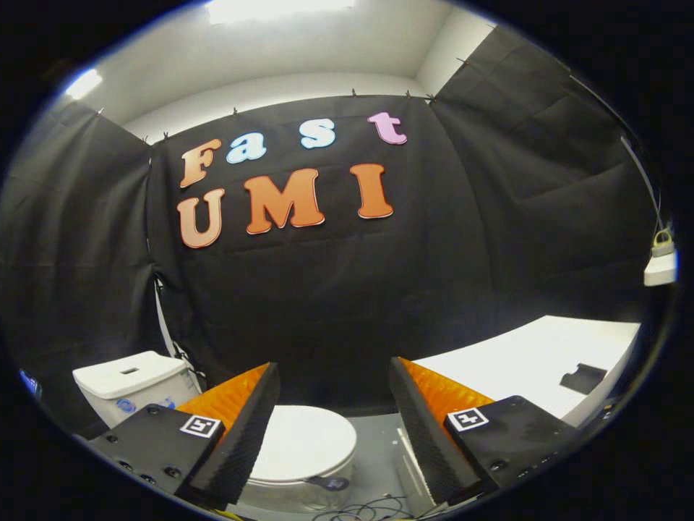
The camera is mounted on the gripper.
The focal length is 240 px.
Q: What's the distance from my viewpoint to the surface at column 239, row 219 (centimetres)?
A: 113
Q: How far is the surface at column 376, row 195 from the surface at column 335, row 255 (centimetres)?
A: 41
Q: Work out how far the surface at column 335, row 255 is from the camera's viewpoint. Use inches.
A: 45
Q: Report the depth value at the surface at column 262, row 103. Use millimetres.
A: 1264
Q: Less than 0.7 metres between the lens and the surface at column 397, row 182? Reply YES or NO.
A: NO
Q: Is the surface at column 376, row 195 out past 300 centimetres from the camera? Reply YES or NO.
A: NO
